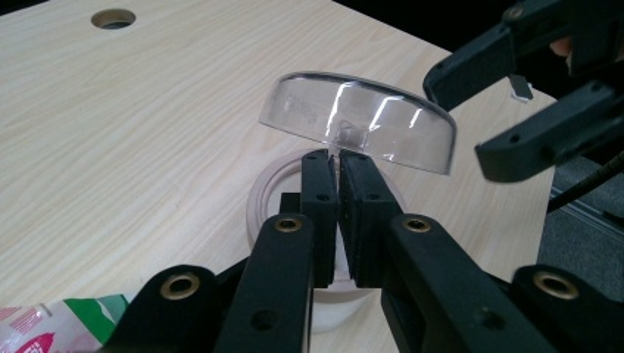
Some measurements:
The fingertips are 13.6 cm off the tabletop.
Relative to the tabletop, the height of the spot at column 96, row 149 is 0.0 cm.
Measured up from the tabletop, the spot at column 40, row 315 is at 3.5 cm.
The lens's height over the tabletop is 22.4 cm.
